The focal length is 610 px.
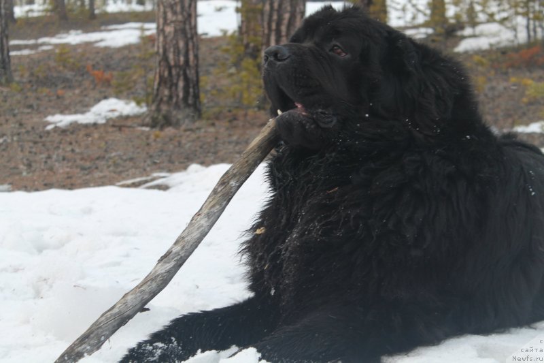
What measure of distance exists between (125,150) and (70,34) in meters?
14.8

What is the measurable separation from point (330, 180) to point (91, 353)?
1361 mm

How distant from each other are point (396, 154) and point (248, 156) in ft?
2.59

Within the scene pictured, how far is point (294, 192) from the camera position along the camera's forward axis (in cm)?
317

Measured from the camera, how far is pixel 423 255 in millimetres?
2836

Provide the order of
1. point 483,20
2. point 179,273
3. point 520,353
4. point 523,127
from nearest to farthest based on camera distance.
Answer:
1. point 520,353
2. point 179,273
3. point 523,127
4. point 483,20

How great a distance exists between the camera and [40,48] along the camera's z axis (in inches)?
763

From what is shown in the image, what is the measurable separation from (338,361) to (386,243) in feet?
1.90

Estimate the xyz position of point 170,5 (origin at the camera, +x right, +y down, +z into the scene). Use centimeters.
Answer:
(-151, -262, 909)

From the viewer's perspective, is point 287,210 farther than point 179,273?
No

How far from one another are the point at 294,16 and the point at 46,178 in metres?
4.05

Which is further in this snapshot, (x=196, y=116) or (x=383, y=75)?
(x=196, y=116)

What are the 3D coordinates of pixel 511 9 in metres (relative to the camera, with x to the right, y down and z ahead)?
(5.42, -3.89, 13.83)

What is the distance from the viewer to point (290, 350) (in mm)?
2684

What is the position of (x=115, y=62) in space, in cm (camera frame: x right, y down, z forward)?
(-417, -316, 1625)

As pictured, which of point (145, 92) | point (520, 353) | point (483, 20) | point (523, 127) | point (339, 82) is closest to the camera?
point (520, 353)

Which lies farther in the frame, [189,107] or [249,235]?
[189,107]

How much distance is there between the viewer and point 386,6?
1140 centimetres

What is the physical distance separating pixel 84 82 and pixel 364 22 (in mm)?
12024

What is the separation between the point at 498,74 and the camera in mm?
12820

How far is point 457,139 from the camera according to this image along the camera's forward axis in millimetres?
3006

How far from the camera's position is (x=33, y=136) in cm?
949

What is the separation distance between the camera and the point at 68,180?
7445 mm
